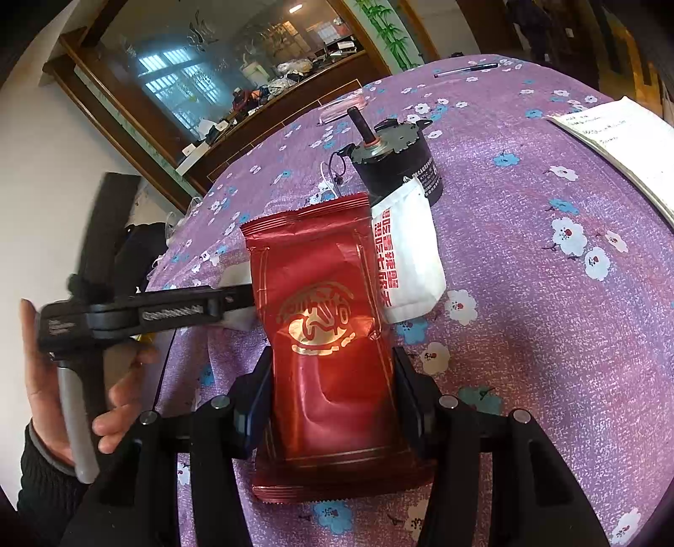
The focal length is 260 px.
[INFO] the red foil snack packet @ (324, 319) observed depth: 118 mm
[INFO] the black cylindrical motor @ (396, 164) observed depth: 151 mm
[INFO] the point at (335, 476) observed depth: 83 mm
[INFO] the point at (385, 434) observed depth: 89 mm
